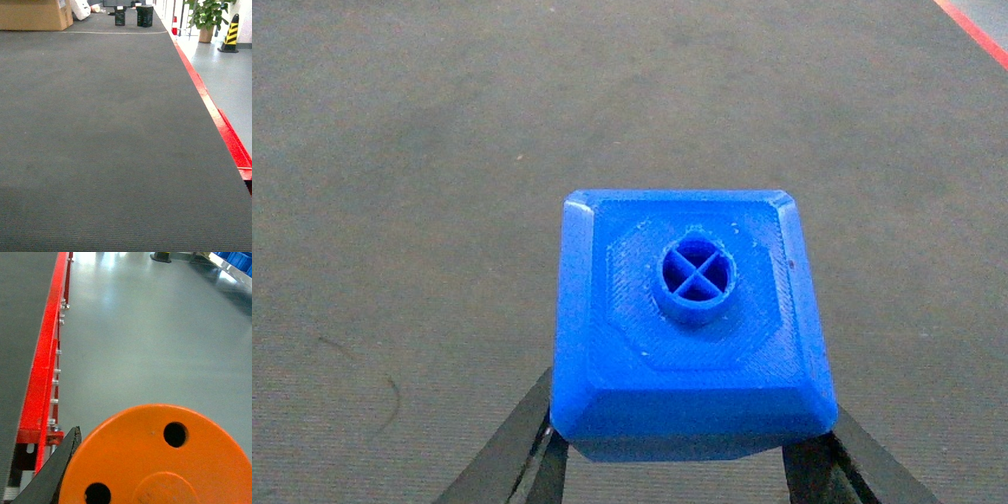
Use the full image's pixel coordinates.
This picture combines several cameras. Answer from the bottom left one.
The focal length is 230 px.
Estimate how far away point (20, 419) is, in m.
0.320
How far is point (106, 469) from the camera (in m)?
0.068
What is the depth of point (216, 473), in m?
0.066
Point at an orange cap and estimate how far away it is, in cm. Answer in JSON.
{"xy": [165, 462], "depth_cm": 6.8}
